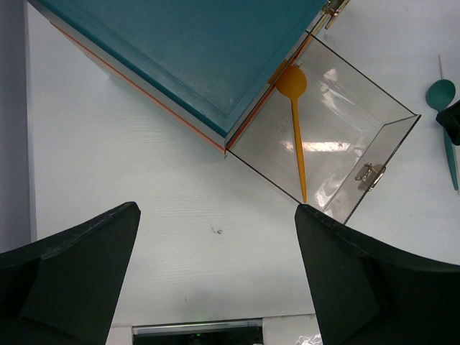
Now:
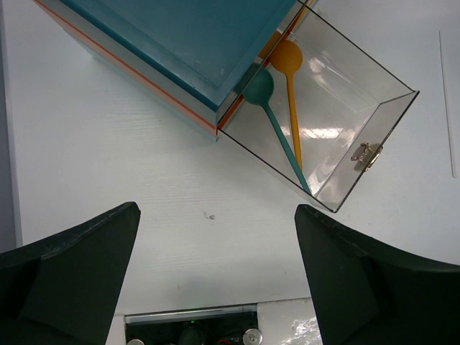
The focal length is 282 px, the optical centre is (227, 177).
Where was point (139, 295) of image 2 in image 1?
[146, 306]
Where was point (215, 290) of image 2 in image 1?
[221, 304]
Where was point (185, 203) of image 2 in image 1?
[193, 217]
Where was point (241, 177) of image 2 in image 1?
[248, 193]
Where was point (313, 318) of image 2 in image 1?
[318, 334]
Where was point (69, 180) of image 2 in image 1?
[83, 193]
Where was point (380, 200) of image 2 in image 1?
[385, 218]
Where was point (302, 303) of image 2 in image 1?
[307, 319]
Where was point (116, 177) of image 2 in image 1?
[128, 192]
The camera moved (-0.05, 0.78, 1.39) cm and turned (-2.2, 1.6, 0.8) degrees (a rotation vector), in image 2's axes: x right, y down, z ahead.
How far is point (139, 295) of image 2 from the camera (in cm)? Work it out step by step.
Match in image 1: (146, 306)
Lens distortion: small
Without the rotation = (146, 306) rotated by (2.2, -1.6, -0.8) degrees = (141, 295)
Disparity in x = 141 - 139 = 2 px, too small to triangulate
Depth by eye ≈ 42.3 cm
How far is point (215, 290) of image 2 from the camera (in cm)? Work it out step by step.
Match in image 1: (221, 304)
Lens distortion: small
Without the rotation = (221, 304) rotated by (2.2, -1.6, -0.8) degrees = (215, 291)
Disparity in y = 291 - 290 = 1 px, too small to triangulate
Depth by eye ≈ 42.8 cm
